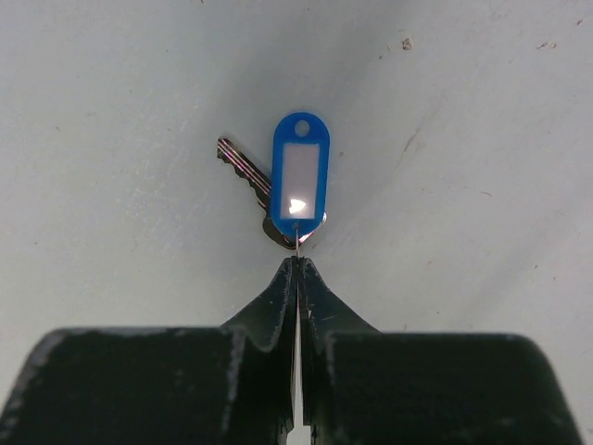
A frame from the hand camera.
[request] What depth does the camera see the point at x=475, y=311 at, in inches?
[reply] About 7.2 in.
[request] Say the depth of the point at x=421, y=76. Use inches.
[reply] About 5.5 in.
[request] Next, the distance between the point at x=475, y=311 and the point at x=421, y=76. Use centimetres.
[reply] About 11.8 cm.
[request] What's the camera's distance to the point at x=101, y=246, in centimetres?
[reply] About 14.3 cm.
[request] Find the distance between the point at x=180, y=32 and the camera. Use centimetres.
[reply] About 12.3 cm.
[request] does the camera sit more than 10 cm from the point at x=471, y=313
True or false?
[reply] True.
